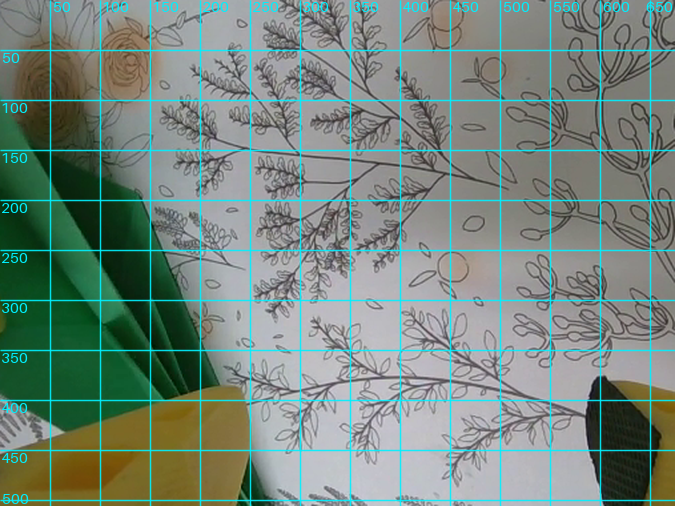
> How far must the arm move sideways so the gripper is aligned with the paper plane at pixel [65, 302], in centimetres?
left 11.1 cm
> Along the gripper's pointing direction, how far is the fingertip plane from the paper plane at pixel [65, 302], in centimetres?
6.6 cm
